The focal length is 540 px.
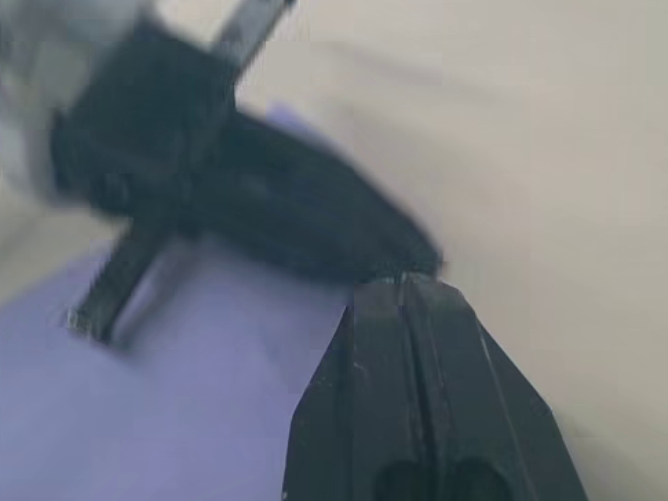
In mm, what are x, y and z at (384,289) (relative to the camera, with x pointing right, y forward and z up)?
(8, 83, -6)

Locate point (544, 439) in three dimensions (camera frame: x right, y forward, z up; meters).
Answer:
(0.024, 0.061, -0.022)

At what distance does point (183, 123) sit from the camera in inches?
5.04

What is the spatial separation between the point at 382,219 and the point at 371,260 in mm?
12

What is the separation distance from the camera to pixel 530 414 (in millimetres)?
63

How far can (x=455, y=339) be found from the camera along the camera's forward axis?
70 millimetres

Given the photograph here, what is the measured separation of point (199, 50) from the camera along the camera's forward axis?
131mm

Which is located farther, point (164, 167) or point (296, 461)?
point (164, 167)

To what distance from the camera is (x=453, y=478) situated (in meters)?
0.06

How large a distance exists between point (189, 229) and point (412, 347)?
0.10m

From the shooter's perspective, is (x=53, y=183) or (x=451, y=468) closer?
(x=451, y=468)

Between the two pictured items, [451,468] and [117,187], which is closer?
[451,468]

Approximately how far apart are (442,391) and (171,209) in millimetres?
96

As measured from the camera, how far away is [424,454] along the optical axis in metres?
0.06

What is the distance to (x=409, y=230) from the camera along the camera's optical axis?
0.14m

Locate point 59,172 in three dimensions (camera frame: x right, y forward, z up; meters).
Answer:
(-0.069, 0.138, 0.020)

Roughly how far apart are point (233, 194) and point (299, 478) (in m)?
0.09

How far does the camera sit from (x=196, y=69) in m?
0.13

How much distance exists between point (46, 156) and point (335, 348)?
99mm

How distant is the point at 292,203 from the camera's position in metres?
0.13

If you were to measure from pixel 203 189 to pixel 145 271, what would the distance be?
36mm
